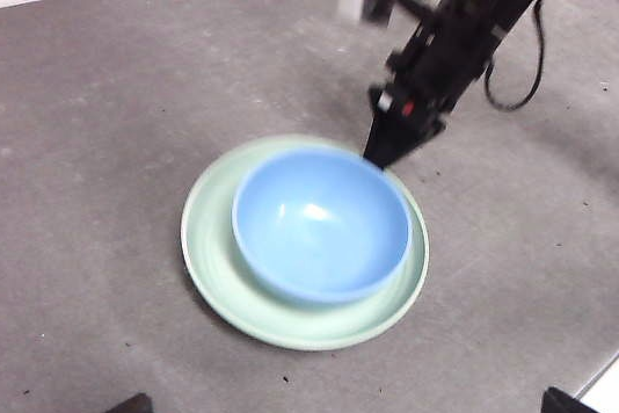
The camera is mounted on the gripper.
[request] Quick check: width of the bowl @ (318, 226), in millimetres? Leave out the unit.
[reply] 147
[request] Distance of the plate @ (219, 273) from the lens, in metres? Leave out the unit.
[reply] 0.439
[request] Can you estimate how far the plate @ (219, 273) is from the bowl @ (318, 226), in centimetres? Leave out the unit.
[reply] 9.8
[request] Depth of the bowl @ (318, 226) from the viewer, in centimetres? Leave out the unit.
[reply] 47.8
